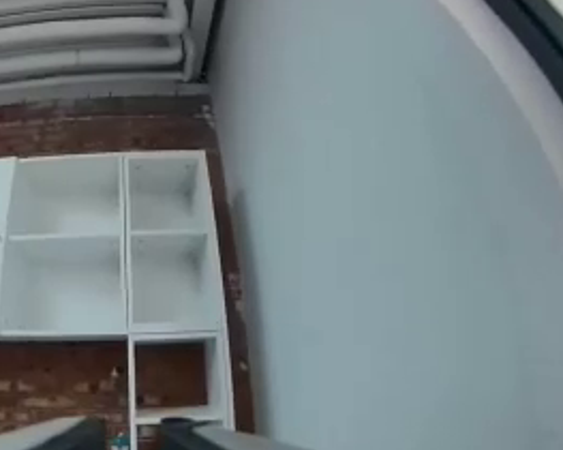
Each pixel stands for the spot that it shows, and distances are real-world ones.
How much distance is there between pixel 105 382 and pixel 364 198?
1.061 metres

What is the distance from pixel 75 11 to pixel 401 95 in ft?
5.562

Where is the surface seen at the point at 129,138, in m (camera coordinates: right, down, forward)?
(-0.729, -0.459, 1.486)

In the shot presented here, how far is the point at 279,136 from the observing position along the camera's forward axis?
42.02 inches

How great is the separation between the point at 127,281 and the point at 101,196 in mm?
520

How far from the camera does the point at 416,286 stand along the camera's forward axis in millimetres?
589

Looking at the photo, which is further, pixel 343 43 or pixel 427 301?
pixel 343 43

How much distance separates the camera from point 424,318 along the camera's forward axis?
56.4 cm

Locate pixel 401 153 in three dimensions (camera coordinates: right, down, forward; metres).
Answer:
(0.219, -0.127, 0.623)

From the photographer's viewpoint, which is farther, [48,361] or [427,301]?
[48,361]

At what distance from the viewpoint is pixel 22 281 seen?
2.855ft

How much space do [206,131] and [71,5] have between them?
1.014 metres

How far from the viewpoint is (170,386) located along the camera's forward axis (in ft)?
3.574

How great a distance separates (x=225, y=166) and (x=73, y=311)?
992 millimetres

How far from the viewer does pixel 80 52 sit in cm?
122.6

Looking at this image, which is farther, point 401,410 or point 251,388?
point 251,388

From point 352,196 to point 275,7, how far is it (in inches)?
27.60

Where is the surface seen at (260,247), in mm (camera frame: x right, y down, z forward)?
(-75, 82, 1219)

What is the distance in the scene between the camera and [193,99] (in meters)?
1.762

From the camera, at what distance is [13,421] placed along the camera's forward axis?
0.772 m

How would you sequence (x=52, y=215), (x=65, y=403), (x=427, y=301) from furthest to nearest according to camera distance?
1. (x=52, y=215)
2. (x=65, y=403)
3. (x=427, y=301)

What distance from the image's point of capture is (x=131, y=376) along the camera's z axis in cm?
79.1

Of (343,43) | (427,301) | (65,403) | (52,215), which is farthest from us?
(52,215)
